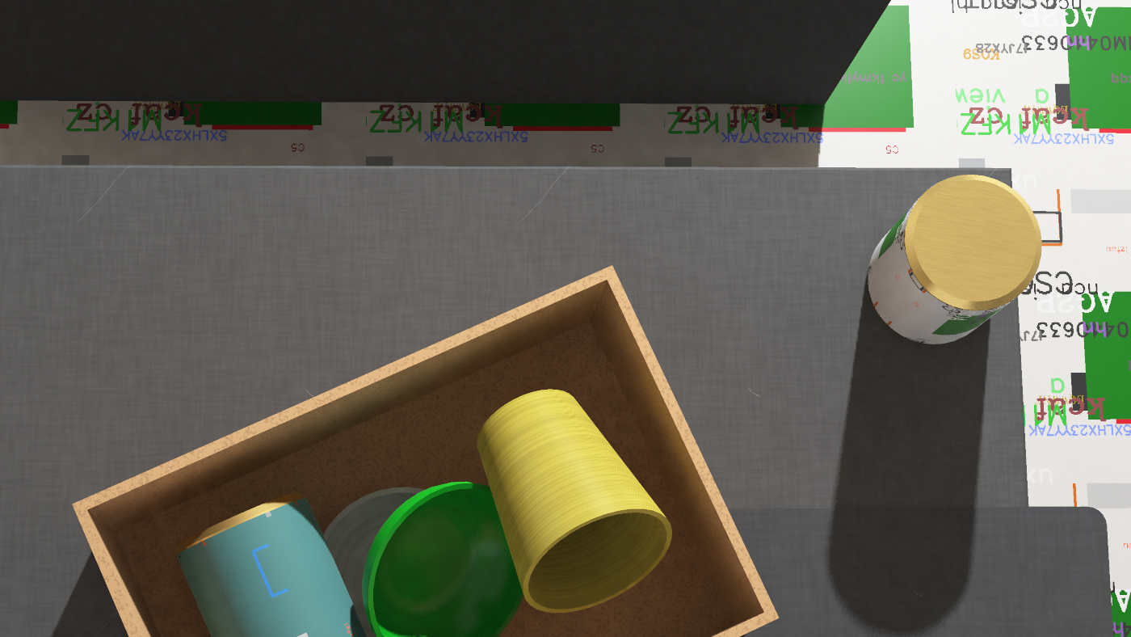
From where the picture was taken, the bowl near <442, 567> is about 1.26 m away.
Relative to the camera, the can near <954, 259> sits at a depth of 1.24 m.
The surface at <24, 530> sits 1.29 m from the camera.
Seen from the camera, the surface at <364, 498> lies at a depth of 1.27 m.
